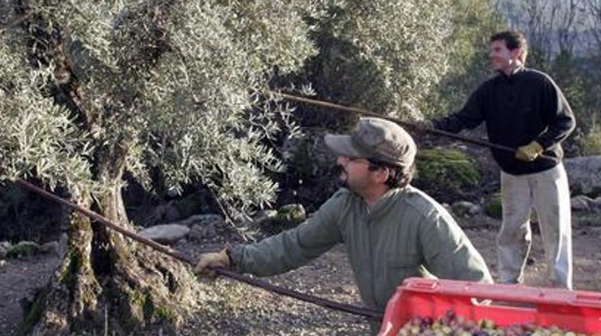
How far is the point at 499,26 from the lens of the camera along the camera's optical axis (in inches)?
798

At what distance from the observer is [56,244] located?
35.1 ft

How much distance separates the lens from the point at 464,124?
676cm

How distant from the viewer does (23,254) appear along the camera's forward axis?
10.6 meters

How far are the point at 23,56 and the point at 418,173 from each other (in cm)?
817

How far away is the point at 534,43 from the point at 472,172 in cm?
1204

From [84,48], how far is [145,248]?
8.29 ft

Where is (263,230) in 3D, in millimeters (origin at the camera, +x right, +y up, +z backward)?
(-445, -748, -10626)

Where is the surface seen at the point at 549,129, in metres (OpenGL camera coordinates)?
(1.73, 0.27, -6.28)

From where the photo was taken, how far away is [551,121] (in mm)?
6308

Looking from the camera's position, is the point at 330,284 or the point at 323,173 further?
the point at 323,173

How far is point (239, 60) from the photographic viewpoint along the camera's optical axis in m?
5.47

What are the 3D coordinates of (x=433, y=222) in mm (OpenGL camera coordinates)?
(524, -215, -3535)

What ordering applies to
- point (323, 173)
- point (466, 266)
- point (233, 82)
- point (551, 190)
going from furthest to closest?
point (323, 173), point (551, 190), point (233, 82), point (466, 266)

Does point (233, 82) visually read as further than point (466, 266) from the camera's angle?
Yes

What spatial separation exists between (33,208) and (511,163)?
29.0 feet

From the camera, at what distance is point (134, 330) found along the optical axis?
274 inches

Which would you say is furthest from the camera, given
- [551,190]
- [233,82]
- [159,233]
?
[159,233]

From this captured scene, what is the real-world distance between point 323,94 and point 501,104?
6.51 meters

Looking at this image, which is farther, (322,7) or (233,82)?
(322,7)

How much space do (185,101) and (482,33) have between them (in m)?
15.1

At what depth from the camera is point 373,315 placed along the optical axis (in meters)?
3.60

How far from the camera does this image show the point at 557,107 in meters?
6.28
